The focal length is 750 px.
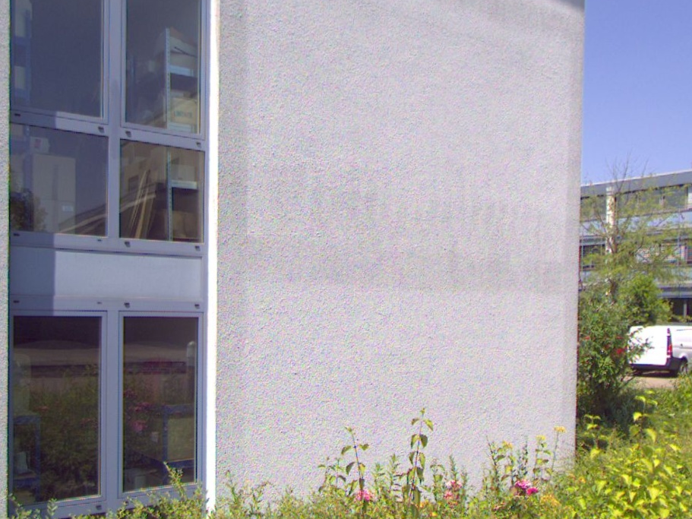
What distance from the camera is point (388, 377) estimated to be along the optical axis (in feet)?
27.5

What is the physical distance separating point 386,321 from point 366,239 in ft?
2.99

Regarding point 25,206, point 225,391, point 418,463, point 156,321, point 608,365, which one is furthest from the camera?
point 608,365

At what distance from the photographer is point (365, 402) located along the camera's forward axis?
26.7 feet

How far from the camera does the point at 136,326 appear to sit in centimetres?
842

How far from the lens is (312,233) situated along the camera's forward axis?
775cm

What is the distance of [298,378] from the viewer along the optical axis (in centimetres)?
758

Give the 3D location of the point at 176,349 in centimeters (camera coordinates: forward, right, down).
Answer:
(758, -176, 89)

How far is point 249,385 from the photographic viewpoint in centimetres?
715

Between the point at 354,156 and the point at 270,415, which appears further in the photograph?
the point at 354,156

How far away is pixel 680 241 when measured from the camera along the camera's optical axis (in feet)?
150

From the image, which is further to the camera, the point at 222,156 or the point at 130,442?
the point at 130,442

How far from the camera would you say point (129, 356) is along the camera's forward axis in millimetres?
8511

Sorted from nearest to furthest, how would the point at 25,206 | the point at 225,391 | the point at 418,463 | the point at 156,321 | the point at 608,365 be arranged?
the point at 25,206
the point at 225,391
the point at 156,321
the point at 418,463
the point at 608,365

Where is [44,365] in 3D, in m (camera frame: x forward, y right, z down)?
(9.91, -4.14, 1.39)

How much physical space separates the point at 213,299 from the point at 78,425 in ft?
13.8

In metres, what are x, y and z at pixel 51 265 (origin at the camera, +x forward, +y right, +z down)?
(6.18, -2.50, 0.04)

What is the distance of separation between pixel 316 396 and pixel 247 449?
0.97 meters

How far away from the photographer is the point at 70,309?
246 inches

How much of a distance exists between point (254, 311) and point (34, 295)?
2.10m

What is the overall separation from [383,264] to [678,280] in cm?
4180

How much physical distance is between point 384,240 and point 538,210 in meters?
2.78
